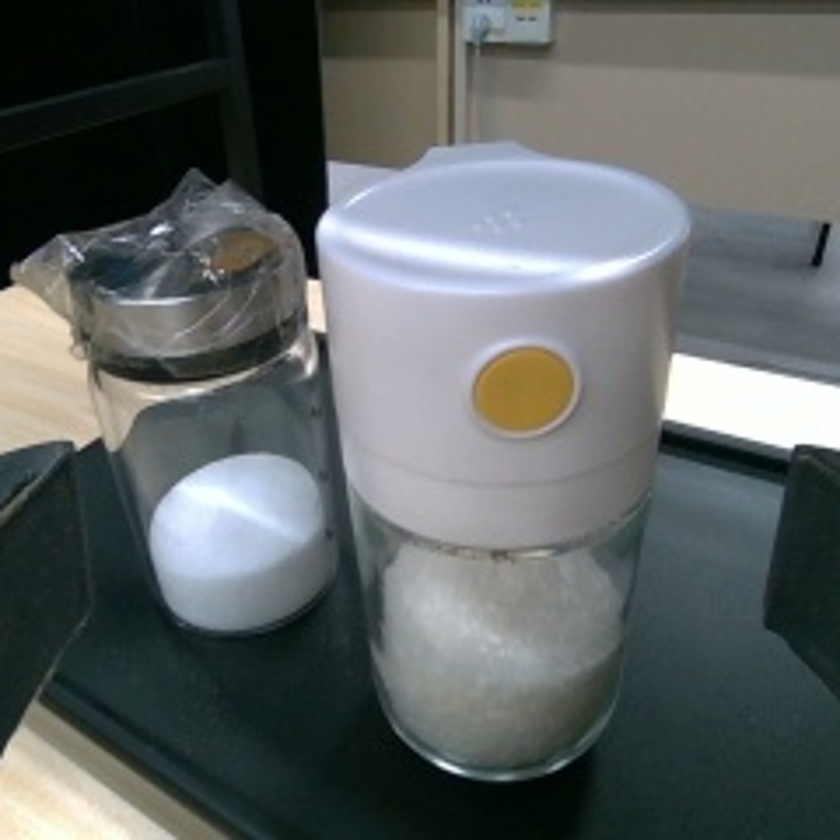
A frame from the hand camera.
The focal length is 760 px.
the foil-capped salt jar at x=218, y=449 distance to camera - 182 millimetres.
the white-lidded shaker at x=502, y=463 z distance from camera - 117 millimetres.
the white-lidded shaker at x=502, y=463 physical width - 54 millimetres.
